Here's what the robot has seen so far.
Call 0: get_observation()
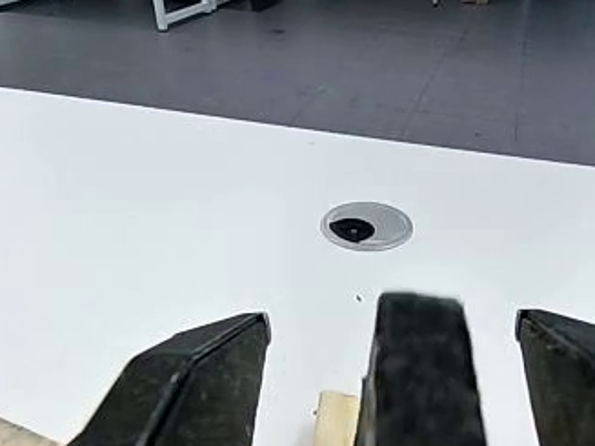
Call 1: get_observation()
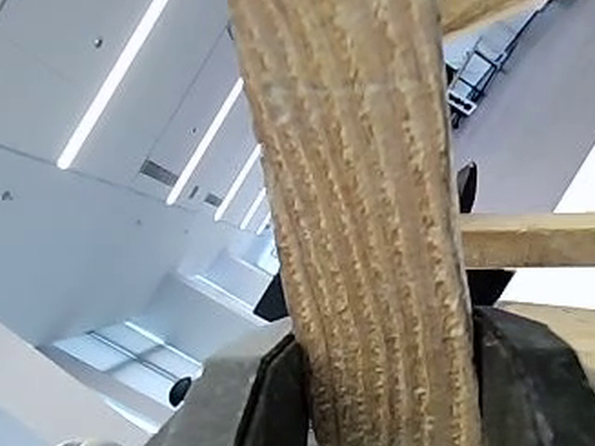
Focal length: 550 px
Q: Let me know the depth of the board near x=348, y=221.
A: Roughly 8.6 centimeters.
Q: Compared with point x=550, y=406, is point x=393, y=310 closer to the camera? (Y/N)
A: N
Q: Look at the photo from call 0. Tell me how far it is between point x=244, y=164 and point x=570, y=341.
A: It comes to 36.3 centimeters.
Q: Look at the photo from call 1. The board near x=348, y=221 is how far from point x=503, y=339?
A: Close to 3.0 centimeters.
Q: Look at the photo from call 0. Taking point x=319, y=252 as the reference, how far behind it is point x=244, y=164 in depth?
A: About 9.7 centimeters.
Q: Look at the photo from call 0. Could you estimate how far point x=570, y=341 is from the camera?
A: It's 7.3 centimeters away.
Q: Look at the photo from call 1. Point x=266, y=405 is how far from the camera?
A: Estimated at 7.2 centimeters.
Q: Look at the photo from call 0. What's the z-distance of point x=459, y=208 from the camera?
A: Maybe 35.9 centimeters.
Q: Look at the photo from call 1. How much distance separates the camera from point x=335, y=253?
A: About 8.7 centimeters from the camera.
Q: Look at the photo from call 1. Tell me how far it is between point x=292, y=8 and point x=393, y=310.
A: Roughly 4.7 centimeters in a straight line.
